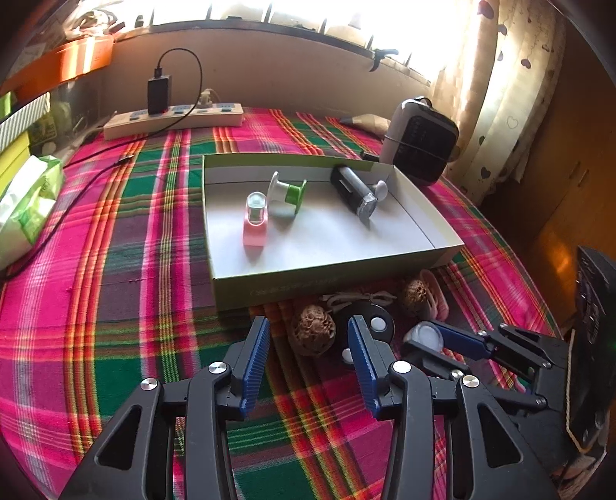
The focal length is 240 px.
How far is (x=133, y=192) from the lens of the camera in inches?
7.47

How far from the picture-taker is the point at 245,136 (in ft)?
1.051

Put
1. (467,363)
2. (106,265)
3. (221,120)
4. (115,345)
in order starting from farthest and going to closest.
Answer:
(221,120)
(467,363)
(106,265)
(115,345)

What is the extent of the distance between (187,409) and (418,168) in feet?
1.302

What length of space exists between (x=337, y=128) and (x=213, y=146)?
30.3cm

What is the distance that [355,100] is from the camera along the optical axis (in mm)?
540

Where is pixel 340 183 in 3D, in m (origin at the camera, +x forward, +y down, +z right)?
(0.248, -0.086, 0.036)

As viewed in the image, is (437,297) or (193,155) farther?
(193,155)

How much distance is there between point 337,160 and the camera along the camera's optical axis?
25.4 cm

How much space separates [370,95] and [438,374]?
27.18 inches

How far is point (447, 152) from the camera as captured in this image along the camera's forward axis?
304 mm

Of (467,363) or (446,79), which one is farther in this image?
(446,79)

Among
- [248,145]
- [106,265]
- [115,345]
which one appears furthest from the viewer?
[248,145]

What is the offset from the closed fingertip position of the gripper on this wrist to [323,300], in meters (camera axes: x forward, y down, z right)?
(0.031, -0.008, 0.011)

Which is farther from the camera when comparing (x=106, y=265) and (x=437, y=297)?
(x=437, y=297)

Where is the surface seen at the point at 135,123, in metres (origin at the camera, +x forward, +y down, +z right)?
(0.261, -0.226, -0.282)

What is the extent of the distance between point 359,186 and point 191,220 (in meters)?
0.168

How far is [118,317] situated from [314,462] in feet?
0.496

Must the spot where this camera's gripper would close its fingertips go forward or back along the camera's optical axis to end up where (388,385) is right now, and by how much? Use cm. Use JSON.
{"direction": "back", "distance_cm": 6.0}

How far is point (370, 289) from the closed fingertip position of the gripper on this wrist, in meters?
0.076

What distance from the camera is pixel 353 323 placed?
0.109m

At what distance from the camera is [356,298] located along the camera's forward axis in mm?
159

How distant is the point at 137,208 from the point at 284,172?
0.157 meters

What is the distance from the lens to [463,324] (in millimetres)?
190

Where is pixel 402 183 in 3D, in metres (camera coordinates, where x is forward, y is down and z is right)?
(0.280, -0.102, 0.124)

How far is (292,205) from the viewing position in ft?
0.752

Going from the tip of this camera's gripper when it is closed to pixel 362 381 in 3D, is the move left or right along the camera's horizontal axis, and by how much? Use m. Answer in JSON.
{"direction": "right", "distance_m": 0.022}
